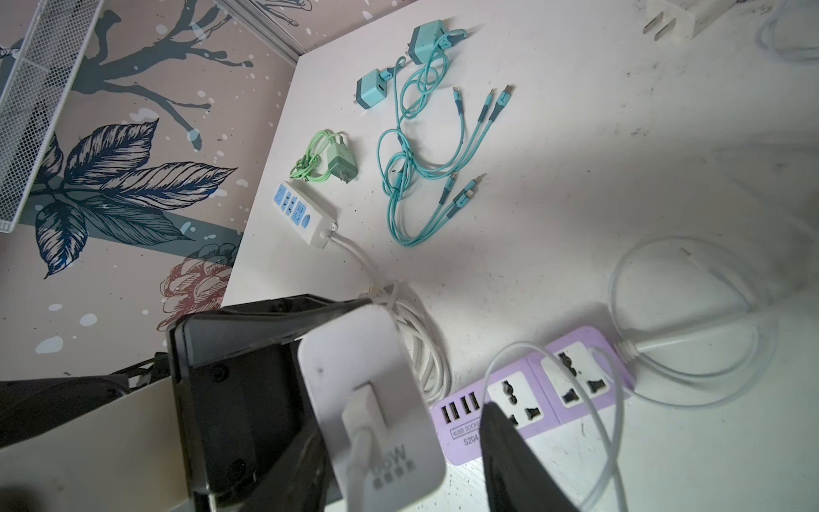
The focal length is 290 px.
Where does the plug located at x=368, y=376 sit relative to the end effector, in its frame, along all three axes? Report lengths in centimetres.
1.0 cm left / 2.2 cm up / 0.4 cm back
